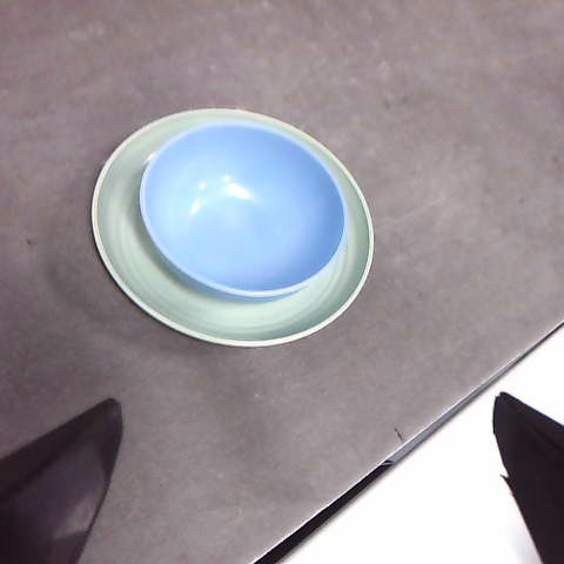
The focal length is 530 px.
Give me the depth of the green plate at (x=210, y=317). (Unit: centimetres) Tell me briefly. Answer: 35.7 centimeters, roughly.
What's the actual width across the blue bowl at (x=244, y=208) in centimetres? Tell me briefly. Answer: It's about 13.6 centimeters across.
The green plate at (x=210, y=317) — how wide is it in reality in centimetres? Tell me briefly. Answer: 19.9 centimeters wide.
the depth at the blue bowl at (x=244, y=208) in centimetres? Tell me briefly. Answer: About 40.8 centimeters from the camera.
